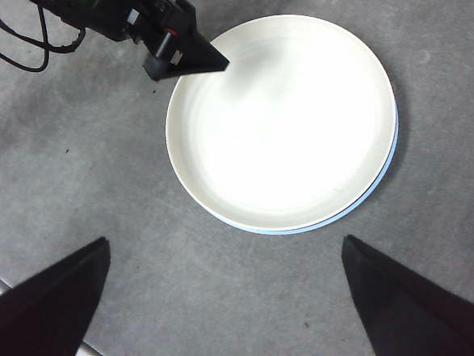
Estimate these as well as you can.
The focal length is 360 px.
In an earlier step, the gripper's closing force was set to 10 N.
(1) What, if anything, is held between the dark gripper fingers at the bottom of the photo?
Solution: Nothing is held between them; they are open with only the bare grey surface between them.
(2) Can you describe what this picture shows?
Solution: A round white dish with a blue rim beneath it sits on a speckled grey surface, with a black mechanical device and cable at the top left and two blurry dark gripper fingers at the bottom.
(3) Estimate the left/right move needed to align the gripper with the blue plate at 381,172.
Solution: 124 millimeters to the right
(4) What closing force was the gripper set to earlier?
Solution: The closing force was set to 10 N.
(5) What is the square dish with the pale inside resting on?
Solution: The dish is round rather than square, and it is on a grey surface with a blue rim showing beneath it.
